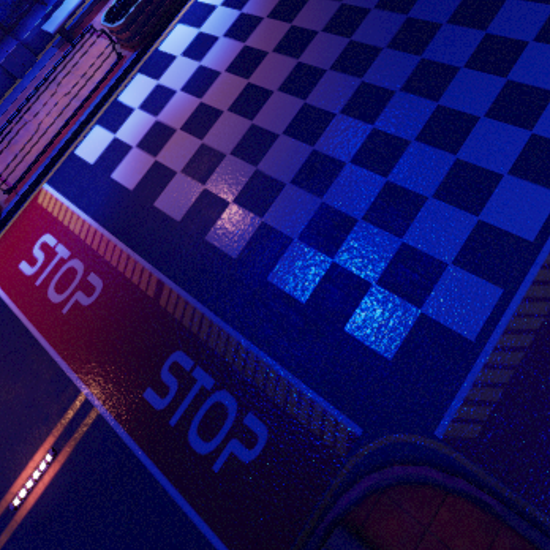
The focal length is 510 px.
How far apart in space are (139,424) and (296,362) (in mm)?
3151

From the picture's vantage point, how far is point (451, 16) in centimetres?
977

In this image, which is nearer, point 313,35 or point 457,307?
point 457,307

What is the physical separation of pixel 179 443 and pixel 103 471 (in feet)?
5.19

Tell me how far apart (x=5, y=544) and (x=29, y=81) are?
12333 millimetres

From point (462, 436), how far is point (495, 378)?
0.94 metres

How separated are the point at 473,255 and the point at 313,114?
4596mm

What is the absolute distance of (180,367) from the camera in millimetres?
9630

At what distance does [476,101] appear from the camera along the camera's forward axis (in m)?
8.86

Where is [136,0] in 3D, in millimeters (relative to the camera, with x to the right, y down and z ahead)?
(-3736, -7482, 13196)

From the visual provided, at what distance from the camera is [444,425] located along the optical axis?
737 centimetres

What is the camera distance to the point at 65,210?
41.6 feet

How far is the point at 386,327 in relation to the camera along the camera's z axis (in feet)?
26.9

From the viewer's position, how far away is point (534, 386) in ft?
23.0

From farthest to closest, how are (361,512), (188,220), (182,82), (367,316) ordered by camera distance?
(182,82) > (188,220) > (367,316) > (361,512)

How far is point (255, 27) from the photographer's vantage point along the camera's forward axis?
12.2 metres

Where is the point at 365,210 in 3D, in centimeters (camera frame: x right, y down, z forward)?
(168, -121, 908)

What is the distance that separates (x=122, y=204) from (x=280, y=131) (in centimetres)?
413

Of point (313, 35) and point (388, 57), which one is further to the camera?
point (313, 35)

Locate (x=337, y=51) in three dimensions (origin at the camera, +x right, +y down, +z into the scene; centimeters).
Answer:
(141, -503, 1076)

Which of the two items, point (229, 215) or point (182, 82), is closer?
point (229, 215)

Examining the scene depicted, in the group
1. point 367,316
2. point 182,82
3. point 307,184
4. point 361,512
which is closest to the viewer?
point 361,512

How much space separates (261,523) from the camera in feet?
26.4
